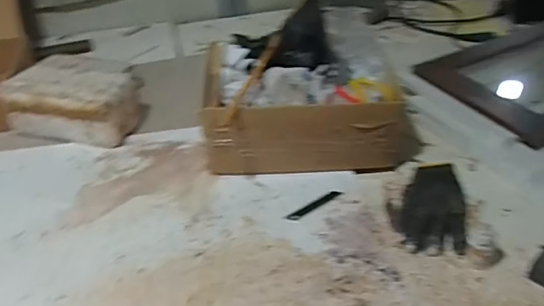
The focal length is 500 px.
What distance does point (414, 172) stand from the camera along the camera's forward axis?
82.1 cm

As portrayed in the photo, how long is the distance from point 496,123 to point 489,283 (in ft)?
1.091

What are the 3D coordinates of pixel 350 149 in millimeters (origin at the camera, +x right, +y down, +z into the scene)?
(127, -5, 815)

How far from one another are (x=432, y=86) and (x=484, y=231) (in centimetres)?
39.8

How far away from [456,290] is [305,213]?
0.231 meters

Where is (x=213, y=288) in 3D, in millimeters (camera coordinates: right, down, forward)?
(-75, 172, 640)

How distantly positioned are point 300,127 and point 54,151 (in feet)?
1.440

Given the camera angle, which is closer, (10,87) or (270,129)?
(270,129)

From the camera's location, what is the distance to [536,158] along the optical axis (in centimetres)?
80.9

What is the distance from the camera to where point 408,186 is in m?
0.804

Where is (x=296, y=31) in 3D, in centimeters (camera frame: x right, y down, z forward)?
(4.3, -21.3, 88.2)

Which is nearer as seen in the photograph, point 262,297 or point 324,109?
point 262,297

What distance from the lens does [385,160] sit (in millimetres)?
832

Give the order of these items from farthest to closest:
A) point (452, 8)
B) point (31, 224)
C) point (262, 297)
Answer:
point (452, 8)
point (31, 224)
point (262, 297)

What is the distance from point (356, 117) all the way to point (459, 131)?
232 mm

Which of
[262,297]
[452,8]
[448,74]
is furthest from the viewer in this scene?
[452,8]

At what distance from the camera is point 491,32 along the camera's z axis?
4.150ft

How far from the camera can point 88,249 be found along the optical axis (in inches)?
28.28

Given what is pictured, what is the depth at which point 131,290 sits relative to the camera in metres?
0.643

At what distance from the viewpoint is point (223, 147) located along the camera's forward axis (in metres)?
0.800

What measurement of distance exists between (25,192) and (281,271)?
44.5cm

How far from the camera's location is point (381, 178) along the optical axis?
0.816 metres

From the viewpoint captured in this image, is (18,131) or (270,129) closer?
(270,129)
